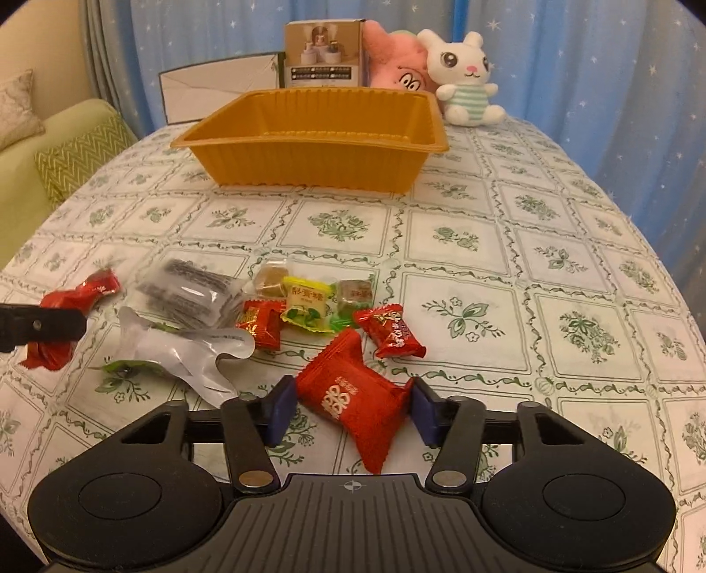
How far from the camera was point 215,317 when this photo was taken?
0.604 ft

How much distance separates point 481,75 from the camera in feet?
1.385

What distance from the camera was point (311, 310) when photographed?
0.192 metres

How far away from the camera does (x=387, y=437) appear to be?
14.0 centimetres

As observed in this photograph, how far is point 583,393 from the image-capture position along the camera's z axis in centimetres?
16.1

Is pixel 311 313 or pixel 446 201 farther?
pixel 446 201

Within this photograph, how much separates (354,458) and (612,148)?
898 millimetres

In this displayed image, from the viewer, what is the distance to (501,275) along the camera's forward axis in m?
0.233

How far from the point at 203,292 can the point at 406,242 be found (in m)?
0.156

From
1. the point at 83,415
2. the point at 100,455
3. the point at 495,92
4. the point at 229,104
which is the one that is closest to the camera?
the point at 100,455

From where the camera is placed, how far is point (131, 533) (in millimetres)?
35

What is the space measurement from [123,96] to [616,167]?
1.795 meters

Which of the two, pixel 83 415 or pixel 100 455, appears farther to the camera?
pixel 83 415

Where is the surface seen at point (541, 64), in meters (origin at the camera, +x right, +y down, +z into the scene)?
(0.430, -0.547, 0.508)

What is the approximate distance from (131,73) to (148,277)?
140.8cm

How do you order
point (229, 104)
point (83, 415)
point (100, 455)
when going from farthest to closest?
1. point (229, 104)
2. point (83, 415)
3. point (100, 455)

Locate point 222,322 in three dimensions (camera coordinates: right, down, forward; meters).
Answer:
(-0.076, 0.011, 0.185)

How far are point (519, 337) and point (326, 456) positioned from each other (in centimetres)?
13.8

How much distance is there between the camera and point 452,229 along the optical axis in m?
0.271

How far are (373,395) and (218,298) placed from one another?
0.113m

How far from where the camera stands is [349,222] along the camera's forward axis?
27.5 cm

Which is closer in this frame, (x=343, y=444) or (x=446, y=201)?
(x=343, y=444)

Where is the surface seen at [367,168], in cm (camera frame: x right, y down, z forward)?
(1.4, -12.5, 28.5)
